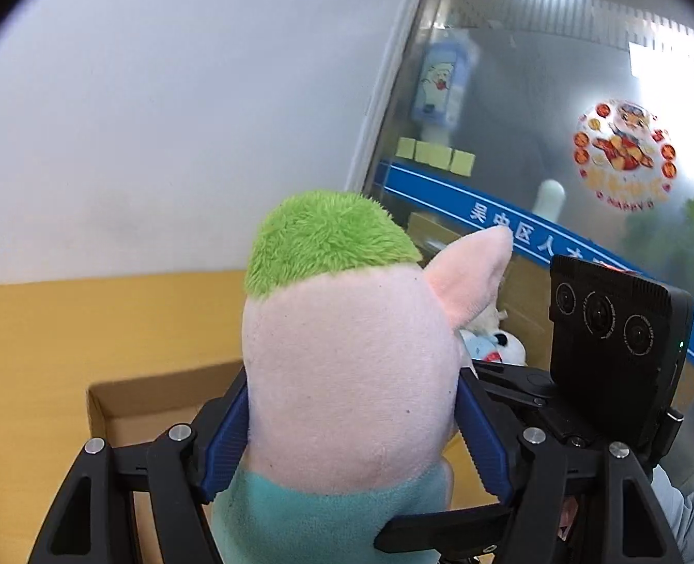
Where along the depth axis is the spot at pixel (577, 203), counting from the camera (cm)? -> 64.1 centimeters
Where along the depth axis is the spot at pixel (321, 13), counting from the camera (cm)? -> 70.1 centimeters
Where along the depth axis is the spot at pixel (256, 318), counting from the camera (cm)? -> 10.2 centimeters
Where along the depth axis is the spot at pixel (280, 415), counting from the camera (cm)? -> 9.1 centimeters
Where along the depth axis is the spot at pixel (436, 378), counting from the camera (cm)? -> 9.5 centimeters
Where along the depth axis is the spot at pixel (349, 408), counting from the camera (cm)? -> 8.8 centimeters
